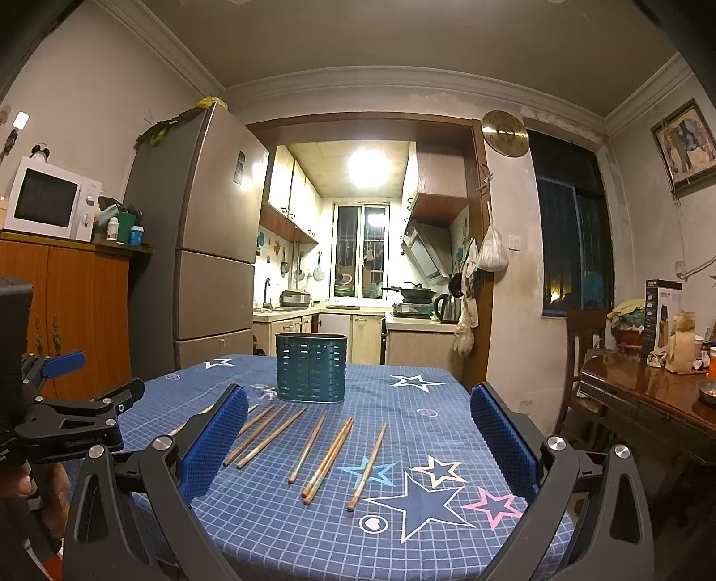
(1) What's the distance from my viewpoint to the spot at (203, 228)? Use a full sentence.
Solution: In camera coordinates, the spot at (203, 228) has a depth of 0.98 metres.
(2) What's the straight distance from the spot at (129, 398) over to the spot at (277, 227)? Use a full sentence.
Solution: distance from the spot at (129, 398) to the spot at (277, 227) is roughly 2.88 metres
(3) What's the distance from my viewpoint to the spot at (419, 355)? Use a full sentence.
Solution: The depth at the spot at (419, 355) is 1.73 metres.
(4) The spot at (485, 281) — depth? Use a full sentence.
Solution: The range from the camera to the spot at (485, 281) is 1.44 metres.
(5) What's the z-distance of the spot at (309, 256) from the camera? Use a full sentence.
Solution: Relative to the camera, the spot at (309, 256) sits at a depth of 3.71 metres.
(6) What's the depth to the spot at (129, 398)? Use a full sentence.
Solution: The z-distance from the camera to the spot at (129, 398) is 0.14 metres.
